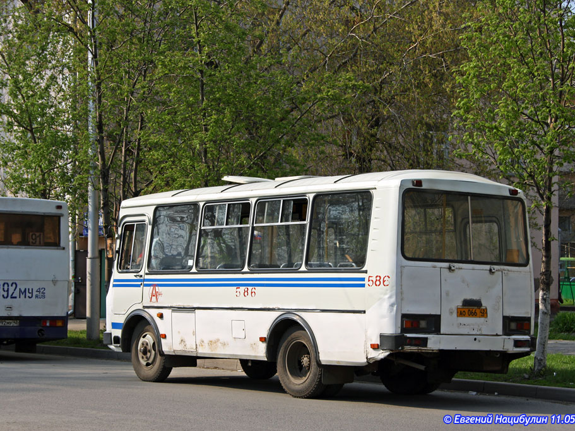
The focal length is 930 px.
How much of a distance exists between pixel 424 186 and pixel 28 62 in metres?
14.8

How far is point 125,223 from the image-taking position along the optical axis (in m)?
15.4

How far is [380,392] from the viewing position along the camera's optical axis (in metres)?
13.0

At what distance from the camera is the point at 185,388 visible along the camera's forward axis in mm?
13266

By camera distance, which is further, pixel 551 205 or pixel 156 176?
pixel 156 176

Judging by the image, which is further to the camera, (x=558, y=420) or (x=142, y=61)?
(x=142, y=61)

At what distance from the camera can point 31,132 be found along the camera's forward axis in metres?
21.5

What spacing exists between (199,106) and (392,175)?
27.4 feet

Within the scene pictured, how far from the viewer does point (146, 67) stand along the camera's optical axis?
20.2m

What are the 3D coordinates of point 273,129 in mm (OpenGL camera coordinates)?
(-283, 1748, -18968)

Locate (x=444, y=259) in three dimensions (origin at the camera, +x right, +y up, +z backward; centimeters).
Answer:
(186, -52, -1106)

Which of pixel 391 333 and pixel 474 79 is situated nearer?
pixel 391 333

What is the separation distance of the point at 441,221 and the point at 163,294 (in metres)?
4.93

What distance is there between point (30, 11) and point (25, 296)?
687cm

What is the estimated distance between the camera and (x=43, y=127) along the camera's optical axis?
21050mm

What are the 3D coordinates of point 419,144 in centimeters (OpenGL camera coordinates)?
(351, 188, -2480)

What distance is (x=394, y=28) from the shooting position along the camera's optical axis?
24.7 metres

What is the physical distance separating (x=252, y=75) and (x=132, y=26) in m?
2.68

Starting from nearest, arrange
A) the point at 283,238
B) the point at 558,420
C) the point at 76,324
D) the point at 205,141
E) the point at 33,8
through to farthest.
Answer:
the point at 558,420, the point at 283,238, the point at 205,141, the point at 33,8, the point at 76,324

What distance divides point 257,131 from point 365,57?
613cm

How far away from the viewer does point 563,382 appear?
12652 millimetres

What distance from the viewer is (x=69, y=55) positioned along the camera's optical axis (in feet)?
70.6

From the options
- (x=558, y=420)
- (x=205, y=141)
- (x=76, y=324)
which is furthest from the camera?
(x=76, y=324)
